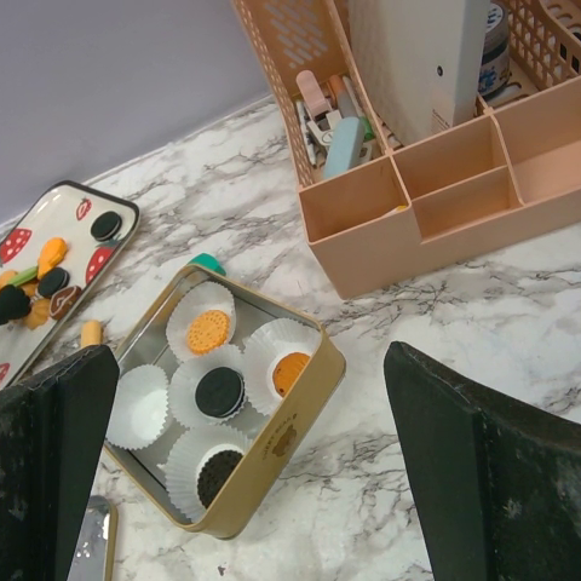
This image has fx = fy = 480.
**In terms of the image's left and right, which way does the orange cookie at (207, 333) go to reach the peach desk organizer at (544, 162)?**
right

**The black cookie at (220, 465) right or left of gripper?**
left

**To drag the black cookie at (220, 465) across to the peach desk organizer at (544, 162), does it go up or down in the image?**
up

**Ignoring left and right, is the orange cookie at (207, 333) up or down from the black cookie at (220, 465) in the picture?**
up

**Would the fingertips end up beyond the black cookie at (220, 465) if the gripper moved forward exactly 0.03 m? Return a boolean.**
false

